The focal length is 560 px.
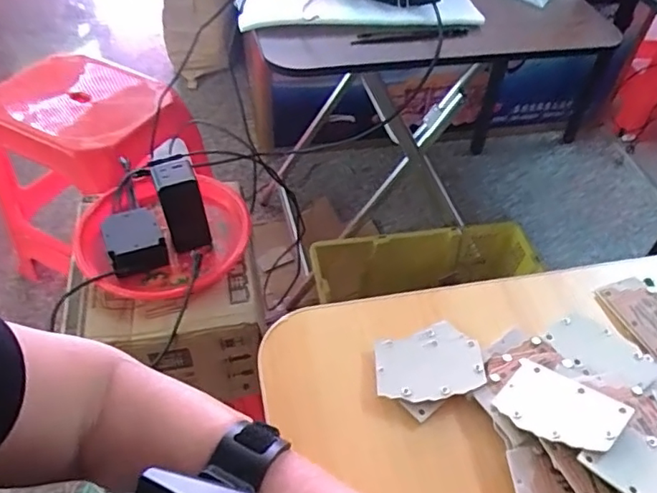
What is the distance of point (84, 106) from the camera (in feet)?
3.648

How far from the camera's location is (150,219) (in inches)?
31.91

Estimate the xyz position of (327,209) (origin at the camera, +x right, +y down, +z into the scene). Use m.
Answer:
(-0.003, -0.108, 1.630)

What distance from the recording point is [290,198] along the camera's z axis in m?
1.044

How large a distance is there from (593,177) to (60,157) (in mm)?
1502

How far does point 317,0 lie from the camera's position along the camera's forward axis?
34.99 inches

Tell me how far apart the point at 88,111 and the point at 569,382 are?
1001 mm

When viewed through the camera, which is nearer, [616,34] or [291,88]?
[616,34]

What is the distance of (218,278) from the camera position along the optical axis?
2.639 ft

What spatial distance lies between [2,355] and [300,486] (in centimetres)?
18.0

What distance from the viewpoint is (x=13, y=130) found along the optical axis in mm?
1061

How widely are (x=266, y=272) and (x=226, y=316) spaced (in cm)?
64.5

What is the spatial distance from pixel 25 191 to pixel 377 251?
0.827 metres

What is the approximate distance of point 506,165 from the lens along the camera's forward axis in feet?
5.610

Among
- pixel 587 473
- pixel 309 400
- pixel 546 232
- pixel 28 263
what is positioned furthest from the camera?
pixel 546 232

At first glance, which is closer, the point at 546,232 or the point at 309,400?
the point at 309,400

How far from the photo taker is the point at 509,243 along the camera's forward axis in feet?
3.930

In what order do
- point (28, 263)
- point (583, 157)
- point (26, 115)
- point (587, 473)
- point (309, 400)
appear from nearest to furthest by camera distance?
point (587, 473) → point (309, 400) → point (26, 115) → point (28, 263) → point (583, 157)

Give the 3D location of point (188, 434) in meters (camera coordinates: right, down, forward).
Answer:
(-0.088, 0.119, 0.360)

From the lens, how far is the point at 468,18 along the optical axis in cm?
84.3

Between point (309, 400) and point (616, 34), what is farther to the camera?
point (616, 34)

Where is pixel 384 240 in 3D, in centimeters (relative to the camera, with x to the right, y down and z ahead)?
(12.0, -1.3, 118.3)

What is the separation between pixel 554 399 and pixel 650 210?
1.480 meters
